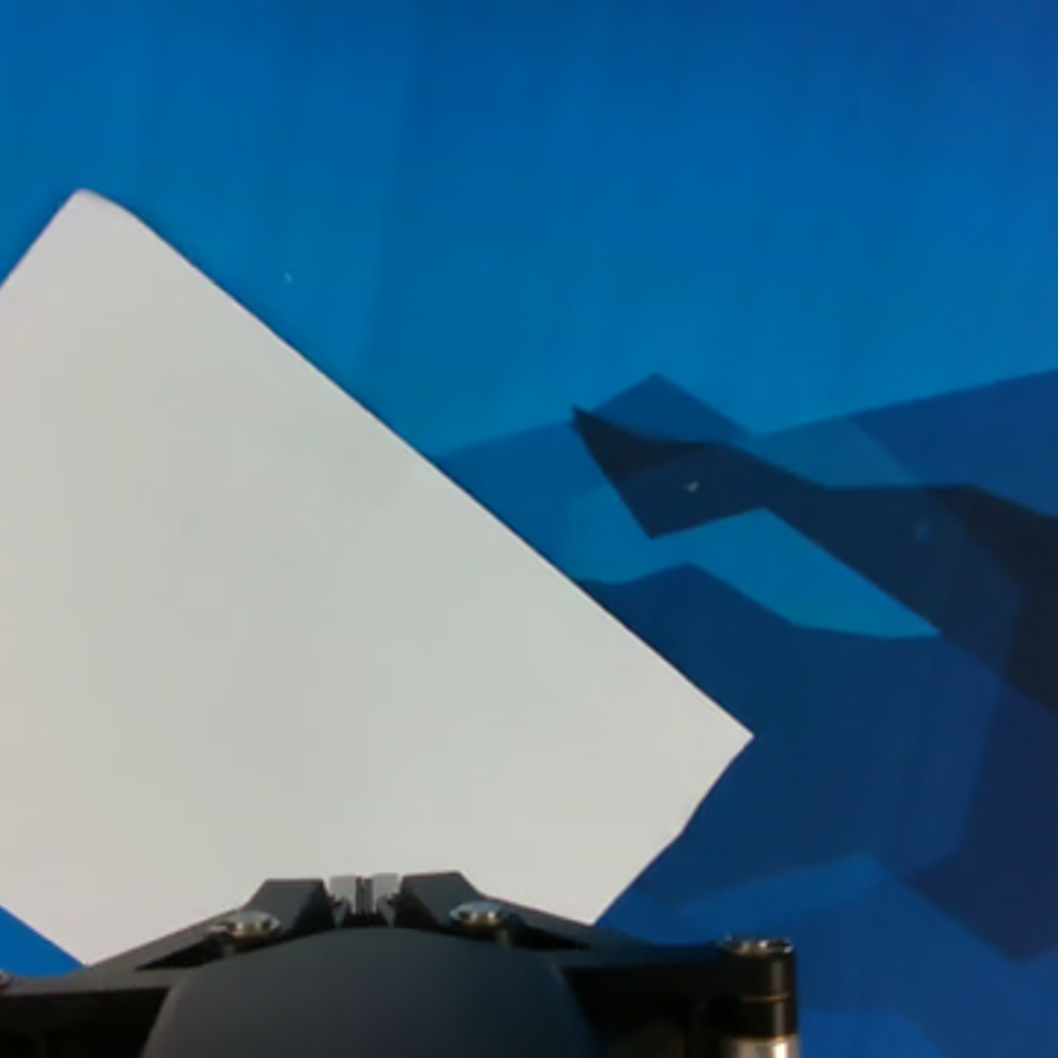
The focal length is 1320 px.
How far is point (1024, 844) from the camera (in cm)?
49.6
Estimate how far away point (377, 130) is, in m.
0.424
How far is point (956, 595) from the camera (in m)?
0.473
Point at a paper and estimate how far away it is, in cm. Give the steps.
Pixel: (148, 642)
Edges: (38, 930), (420, 460)
Size in the image = √((420 − 38)² + (930 − 460)²) = 606 px
Actual size ≈ 21.1 cm
Depth = focal length × actual size / size in the image = 1320 × 21.1 / 606 = 46.0 cm
